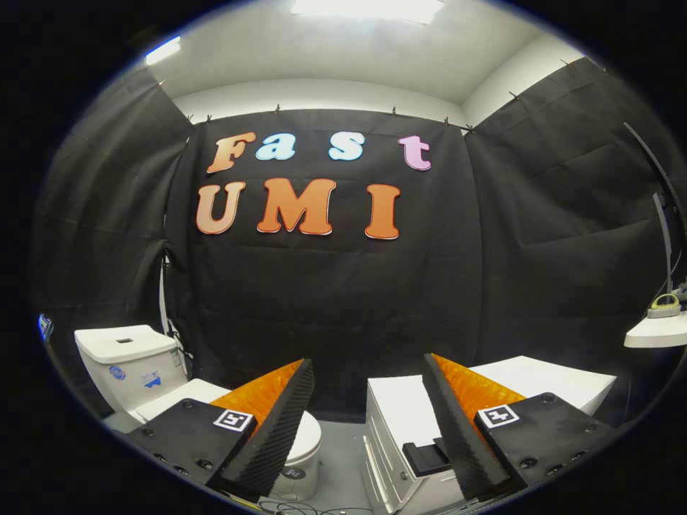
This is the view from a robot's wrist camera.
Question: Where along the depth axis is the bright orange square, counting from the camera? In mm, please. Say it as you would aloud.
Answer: Bright orange square not visible

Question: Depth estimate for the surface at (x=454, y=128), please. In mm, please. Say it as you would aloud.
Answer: One thousand two hundred eighty-eight millimetres

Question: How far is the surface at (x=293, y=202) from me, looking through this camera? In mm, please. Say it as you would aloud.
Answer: One thousand one hundred sixty-seven millimetres

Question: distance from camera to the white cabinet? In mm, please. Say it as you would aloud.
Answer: Two hundred eighty-one millimetres

